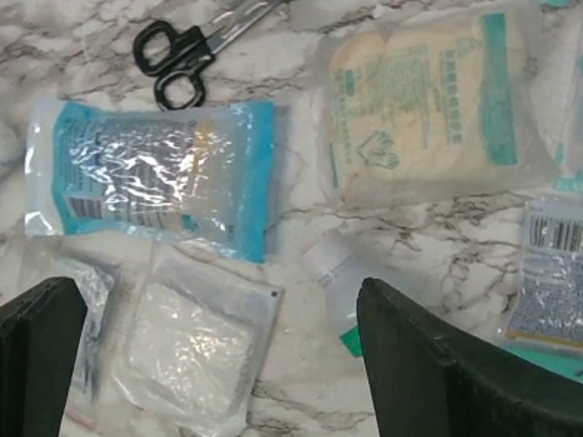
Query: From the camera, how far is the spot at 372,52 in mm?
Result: roughly 312 mm
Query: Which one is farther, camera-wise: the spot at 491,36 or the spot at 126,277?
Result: the spot at 126,277
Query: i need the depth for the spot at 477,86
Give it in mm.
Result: roughly 291 mm
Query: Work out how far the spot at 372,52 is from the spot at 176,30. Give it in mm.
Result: roughly 126 mm
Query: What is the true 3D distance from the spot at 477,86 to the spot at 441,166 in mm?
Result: roughly 43 mm
